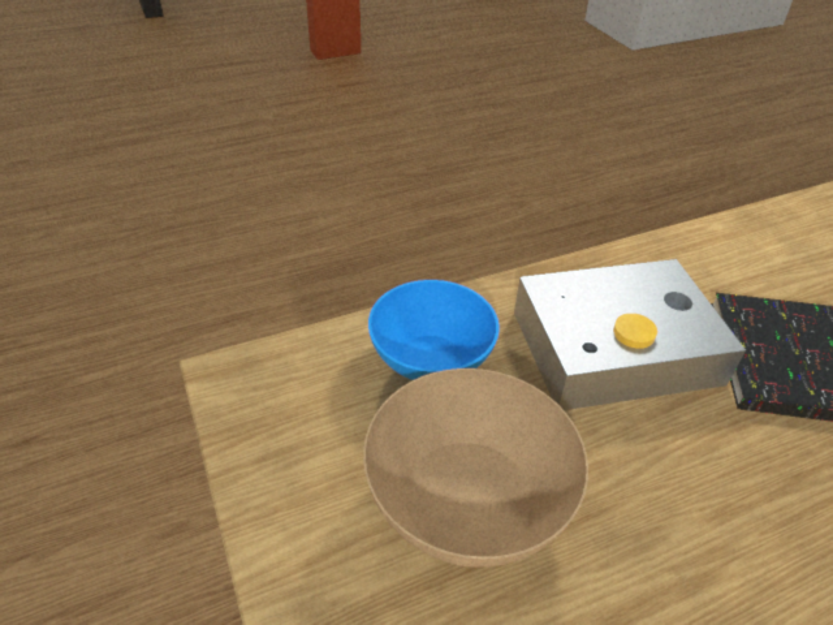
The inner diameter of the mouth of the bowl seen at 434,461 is 16.6 cm.
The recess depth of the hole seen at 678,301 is 1.5 cm.
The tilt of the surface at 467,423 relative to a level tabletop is 55 deg.
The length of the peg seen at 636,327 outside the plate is 0.8 cm.
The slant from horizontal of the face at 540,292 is 0 deg.
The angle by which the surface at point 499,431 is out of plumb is 35 deg.
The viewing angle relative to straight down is 47 deg.
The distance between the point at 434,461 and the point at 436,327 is 15.8 cm.
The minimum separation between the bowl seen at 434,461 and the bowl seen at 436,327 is 1.4 cm.
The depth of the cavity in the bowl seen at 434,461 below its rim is 6.2 cm.
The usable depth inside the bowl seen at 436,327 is 4.8 cm.
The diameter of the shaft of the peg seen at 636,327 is 3.9 cm.
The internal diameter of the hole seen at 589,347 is 1.5 cm.
